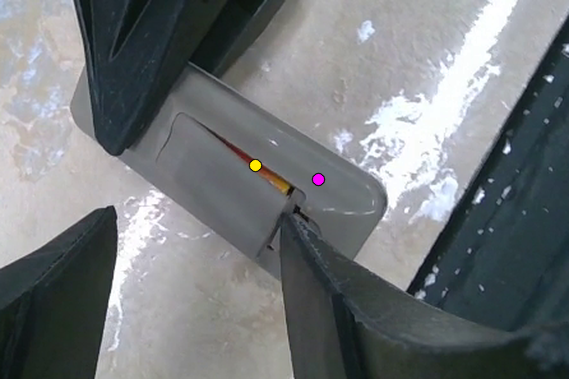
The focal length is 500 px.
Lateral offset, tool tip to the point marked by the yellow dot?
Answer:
Right 0.019 m.
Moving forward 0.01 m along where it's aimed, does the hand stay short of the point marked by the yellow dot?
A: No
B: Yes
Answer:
B
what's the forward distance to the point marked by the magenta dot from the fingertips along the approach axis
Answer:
0.020 m.
